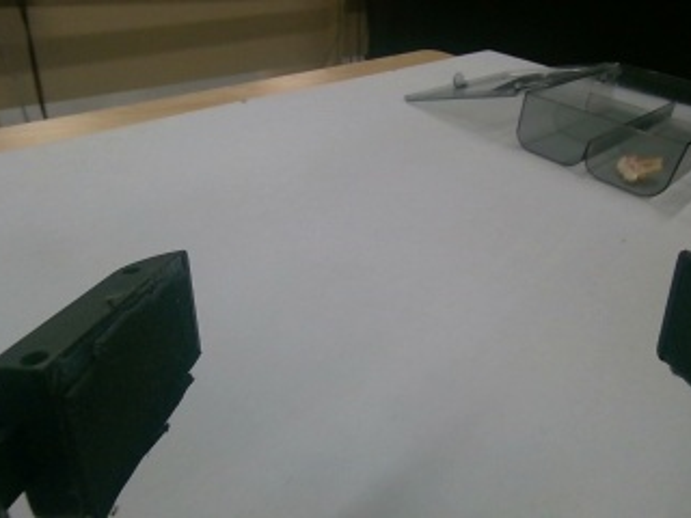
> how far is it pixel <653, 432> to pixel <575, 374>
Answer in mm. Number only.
34
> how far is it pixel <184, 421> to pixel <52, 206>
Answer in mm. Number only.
180
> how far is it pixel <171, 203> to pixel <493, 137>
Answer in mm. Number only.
266
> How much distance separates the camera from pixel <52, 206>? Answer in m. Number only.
0.280
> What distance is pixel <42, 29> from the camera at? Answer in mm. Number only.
1241
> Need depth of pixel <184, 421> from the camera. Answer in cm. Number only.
16.8
